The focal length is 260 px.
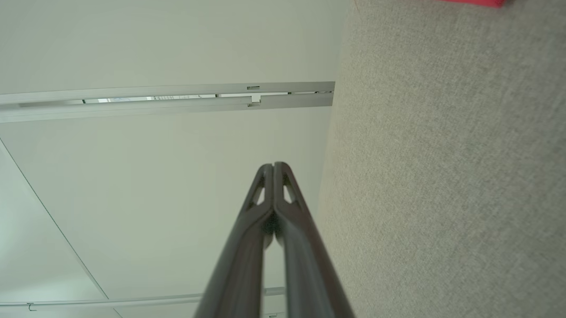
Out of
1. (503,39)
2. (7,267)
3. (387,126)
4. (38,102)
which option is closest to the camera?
(503,39)

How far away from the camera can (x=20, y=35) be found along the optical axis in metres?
0.541

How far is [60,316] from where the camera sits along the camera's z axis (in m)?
1.092

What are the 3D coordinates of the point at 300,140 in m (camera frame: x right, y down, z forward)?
(0.055, -0.059, 0.807)

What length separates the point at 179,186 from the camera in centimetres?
82.3

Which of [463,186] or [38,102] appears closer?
[463,186]

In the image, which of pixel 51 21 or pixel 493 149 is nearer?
pixel 493 149

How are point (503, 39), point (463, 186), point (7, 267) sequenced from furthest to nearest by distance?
point (7, 267)
point (463, 186)
point (503, 39)

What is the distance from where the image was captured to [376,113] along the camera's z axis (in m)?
0.254

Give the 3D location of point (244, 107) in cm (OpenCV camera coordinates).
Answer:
(-10.5, -14.4, 71.6)

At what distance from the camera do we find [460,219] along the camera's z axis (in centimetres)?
16.4

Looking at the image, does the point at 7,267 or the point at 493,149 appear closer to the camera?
the point at 493,149

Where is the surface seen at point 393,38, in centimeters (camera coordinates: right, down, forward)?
(9.2, -10.1, 21.9)

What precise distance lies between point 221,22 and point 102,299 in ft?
3.995

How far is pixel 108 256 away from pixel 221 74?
2.663ft

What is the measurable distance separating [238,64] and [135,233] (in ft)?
2.257

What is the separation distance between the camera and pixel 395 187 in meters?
0.227

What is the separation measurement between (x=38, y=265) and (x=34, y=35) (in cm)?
84.9

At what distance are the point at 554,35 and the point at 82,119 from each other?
2.793 feet

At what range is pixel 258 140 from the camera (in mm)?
785

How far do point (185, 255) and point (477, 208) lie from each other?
1.037 metres

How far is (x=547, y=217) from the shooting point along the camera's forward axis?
11.6cm

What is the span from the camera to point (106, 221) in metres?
0.843
